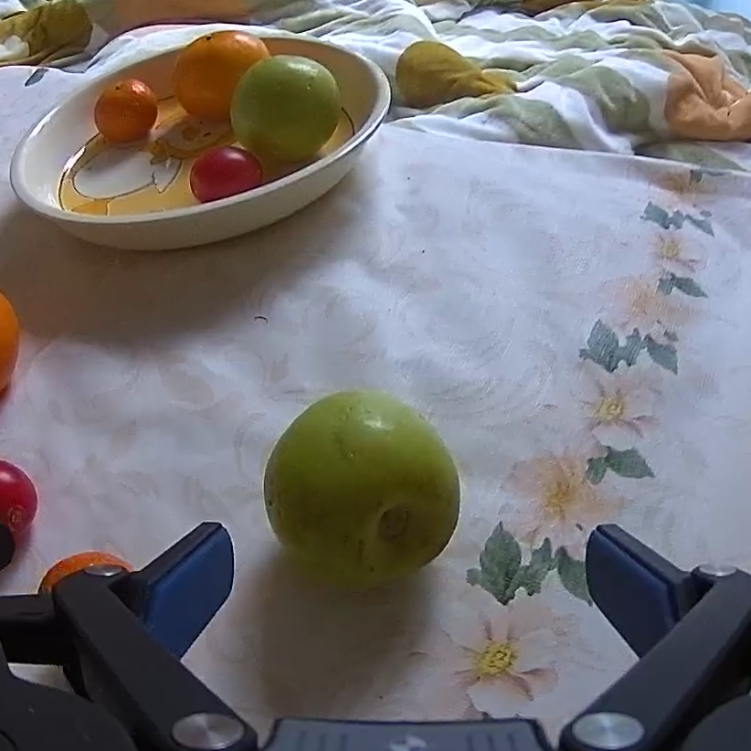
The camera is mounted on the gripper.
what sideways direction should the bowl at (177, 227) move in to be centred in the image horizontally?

right

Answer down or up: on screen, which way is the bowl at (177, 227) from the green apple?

up

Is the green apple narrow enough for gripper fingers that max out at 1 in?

no

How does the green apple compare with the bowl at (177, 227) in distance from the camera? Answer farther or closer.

closer

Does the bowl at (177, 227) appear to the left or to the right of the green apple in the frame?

left

